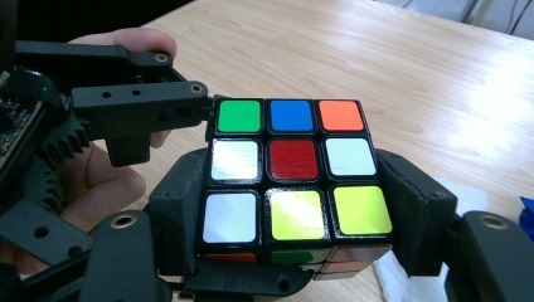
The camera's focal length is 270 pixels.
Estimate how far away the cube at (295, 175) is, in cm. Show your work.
Actual span ≈ 5.4 cm
Endpoints: (294, 263), (297, 99)
Span in pixels = sqrt((297 - 294)^2 + (263 - 99)^2) = 164 px
Depth = focal length * actual span / span in pixels = 270 * 5.4 / 164 = 8.9 cm
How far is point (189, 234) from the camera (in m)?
0.06
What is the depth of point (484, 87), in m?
0.31
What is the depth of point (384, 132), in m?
0.27
